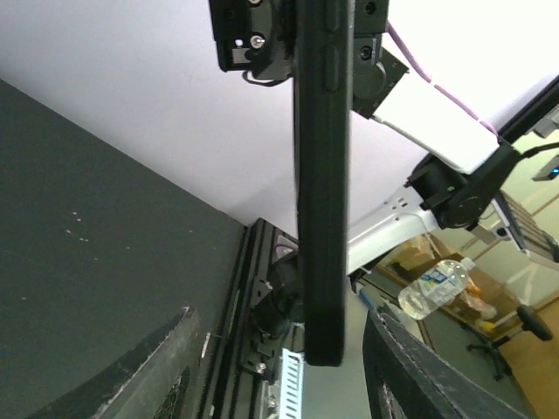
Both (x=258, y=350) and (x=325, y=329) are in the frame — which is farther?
(x=258, y=350)

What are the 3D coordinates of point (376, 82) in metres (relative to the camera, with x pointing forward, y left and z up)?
(0.295, -0.082, 0.112)

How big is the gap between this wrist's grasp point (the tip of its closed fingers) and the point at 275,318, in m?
0.467

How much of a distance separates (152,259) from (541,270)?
136.09 inches

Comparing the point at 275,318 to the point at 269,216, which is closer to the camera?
the point at 275,318

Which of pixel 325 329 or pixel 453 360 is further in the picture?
pixel 453 360

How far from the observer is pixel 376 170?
0.778 m

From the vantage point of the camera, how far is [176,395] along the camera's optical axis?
81 mm

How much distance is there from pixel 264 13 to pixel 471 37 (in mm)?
605

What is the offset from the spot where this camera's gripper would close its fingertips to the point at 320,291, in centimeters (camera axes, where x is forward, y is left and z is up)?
(0.1, -1.0, 1.0)

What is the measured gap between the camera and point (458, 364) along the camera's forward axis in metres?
2.560

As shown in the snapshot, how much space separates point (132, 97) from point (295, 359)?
590 mm

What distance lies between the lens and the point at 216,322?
54.3 centimetres

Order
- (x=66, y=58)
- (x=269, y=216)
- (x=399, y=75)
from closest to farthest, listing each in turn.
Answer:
(x=399, y=75) → (x=66, y=58) → (x=269, y=216)

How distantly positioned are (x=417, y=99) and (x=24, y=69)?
0.732 metres

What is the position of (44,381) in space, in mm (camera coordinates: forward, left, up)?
(351, 245, -176)

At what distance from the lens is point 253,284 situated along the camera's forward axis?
0.645m

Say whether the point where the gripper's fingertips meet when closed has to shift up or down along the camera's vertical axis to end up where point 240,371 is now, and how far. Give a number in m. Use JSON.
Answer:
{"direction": "down", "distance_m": 0.201}

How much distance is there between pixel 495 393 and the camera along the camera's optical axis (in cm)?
258.3

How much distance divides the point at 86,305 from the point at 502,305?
3.659 meters

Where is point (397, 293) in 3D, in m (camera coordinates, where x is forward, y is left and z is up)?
(1.018, -0.348, -0.243)

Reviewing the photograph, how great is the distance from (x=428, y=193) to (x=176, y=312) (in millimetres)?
397

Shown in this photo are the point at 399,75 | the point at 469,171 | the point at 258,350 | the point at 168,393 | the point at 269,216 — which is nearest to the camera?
the point at 168,393

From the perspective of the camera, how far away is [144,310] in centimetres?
48.0

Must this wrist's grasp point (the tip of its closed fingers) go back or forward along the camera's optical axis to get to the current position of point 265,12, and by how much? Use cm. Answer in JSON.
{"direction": "forward", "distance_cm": 7.9}

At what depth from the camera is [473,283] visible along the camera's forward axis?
120.43 inches

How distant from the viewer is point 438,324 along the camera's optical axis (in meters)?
2.870
